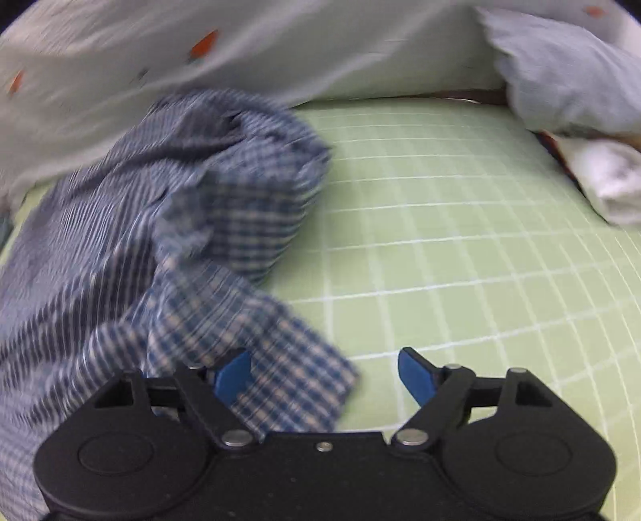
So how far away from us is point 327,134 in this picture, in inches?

About 14.4 in

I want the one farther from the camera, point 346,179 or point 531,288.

Point 346,179

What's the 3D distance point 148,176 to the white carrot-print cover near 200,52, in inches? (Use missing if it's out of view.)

About 9.7 in

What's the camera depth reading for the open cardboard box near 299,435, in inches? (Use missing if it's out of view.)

missing

